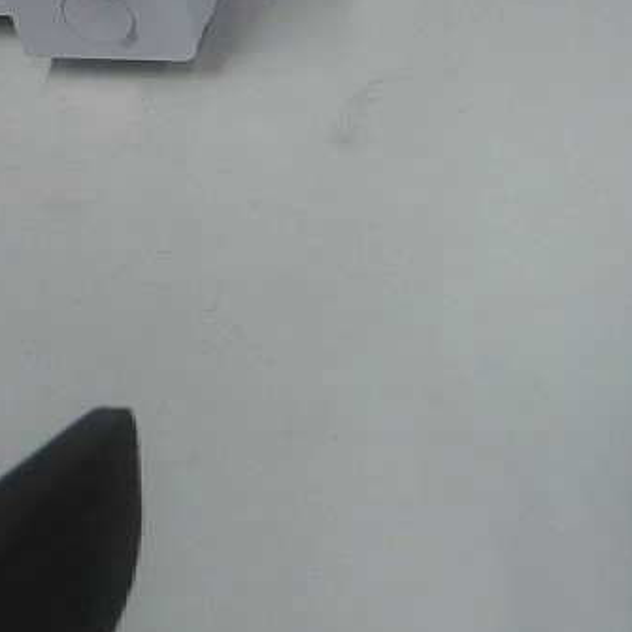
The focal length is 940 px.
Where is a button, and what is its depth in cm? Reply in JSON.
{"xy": [97, 14], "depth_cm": 48.9}
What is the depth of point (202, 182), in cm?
47.5
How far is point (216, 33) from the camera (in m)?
0.555
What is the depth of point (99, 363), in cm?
40.4
